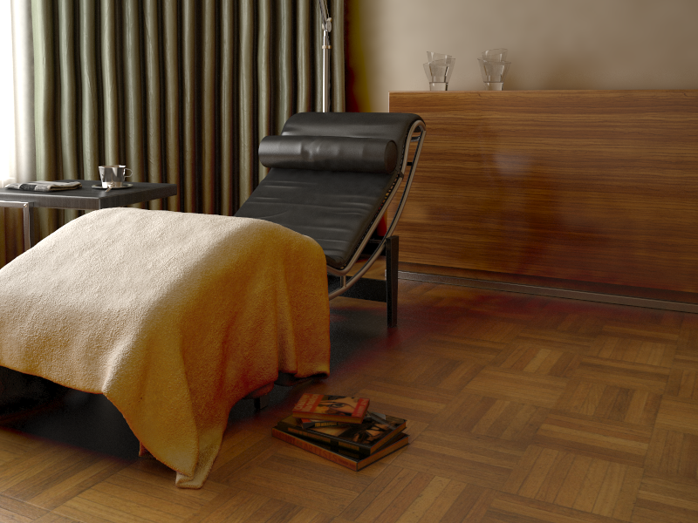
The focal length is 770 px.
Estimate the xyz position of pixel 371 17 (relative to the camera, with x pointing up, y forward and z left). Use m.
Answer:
(1.30, 4.02, -0.12)

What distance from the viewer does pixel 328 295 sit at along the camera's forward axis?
8.20 ft

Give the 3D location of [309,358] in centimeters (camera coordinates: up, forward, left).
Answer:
(-28, 232, 12)

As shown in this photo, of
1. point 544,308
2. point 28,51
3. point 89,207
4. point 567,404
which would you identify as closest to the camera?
point 567,404

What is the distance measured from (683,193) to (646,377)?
101 cm

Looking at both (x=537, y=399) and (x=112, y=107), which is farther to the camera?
(x=112, y=107)

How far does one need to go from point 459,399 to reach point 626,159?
1.49 m

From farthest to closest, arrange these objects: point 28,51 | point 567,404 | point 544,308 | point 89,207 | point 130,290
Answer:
point 28,51 > point 544,308 > point 89,207 > point 567,404 > point 130,290

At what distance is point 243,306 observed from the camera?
2.01 meters

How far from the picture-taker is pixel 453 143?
11.4 ft

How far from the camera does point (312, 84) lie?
3936mm

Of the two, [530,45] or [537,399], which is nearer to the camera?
[537,399]

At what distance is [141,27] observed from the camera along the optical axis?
143 inches

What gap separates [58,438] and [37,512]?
1.16ft

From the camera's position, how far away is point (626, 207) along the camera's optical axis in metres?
3.21

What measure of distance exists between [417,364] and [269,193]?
0.93 m

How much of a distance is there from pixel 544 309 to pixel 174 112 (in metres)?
1.95

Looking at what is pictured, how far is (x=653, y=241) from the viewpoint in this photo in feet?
10.5

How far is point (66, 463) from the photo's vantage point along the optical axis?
182cm

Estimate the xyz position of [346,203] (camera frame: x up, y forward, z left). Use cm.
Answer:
(21, 284, 1)

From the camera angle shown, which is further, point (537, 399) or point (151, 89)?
point (151, 89)

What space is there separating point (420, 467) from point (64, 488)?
31.0 inches

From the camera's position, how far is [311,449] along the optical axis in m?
1.89
